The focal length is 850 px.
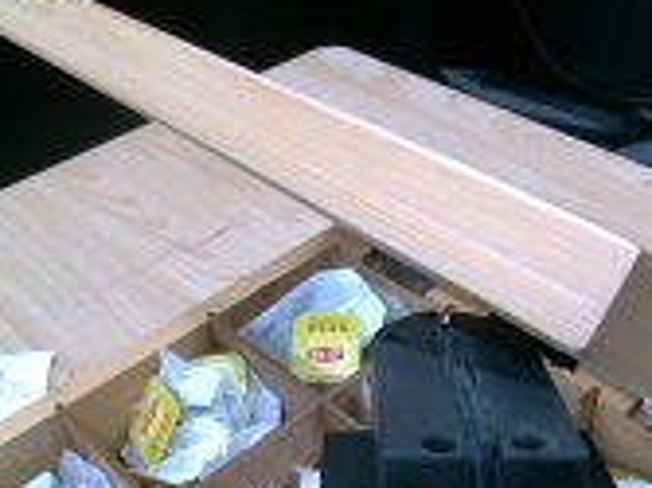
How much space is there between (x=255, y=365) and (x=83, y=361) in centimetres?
14.7

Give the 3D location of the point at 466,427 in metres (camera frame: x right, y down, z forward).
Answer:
(0.013, 0.018, 0.079)

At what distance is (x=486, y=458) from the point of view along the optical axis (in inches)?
2.95

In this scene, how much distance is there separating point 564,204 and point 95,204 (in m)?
0.30

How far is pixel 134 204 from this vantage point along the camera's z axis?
558 millimetres

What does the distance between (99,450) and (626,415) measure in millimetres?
184

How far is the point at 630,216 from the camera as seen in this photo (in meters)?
0.50

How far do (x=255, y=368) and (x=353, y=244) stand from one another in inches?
3.05

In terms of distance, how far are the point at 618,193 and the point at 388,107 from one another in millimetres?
189

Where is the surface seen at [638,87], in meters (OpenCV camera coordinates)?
(0.621, -0.308, 1.682)

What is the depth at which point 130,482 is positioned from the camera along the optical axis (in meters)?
0.29

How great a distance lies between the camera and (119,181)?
22.98 inches

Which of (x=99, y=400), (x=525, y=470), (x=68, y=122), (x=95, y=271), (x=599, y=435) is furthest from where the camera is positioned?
(x=68, y=122)

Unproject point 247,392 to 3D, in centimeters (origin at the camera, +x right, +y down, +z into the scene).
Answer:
(-3.0, 5.8, 33.1)

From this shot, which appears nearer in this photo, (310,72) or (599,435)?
(599,435)

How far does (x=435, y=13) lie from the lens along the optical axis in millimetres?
1595

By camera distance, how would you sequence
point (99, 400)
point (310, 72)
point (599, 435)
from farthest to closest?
point (310, 72) > point (99, 400) > point (599, 435)

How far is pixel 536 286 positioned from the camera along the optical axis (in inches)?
3.10

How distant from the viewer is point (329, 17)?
4.706 ft

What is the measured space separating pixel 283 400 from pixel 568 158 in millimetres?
308

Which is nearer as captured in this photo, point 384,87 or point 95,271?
point 95,271

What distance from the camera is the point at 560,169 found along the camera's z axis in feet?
1.78
